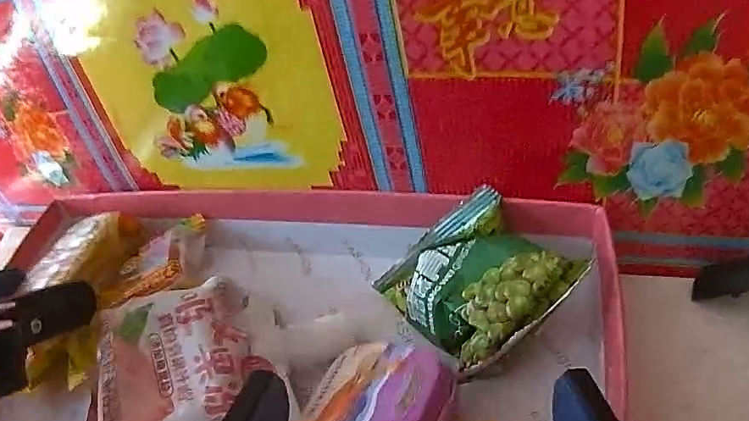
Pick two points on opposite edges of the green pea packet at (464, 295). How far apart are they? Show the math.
Real size ≈ 4.7 cm
Edges: (424, 335), (523, 238)
Size in the image = √((523 - 424)² + (335 - 238)²) = 139 px
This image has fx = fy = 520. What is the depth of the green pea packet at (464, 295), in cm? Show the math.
Distance = focal length · real size / size in the image = 520 · 4.7 / 139 = 17.6 cm
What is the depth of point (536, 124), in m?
0.160
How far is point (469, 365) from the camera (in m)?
0.160
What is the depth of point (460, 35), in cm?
14.2
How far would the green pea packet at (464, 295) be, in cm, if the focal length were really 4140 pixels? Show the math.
Distance = focal length · real size / size in the image = 4140 · 4.7 / 139 = 140.0 cm
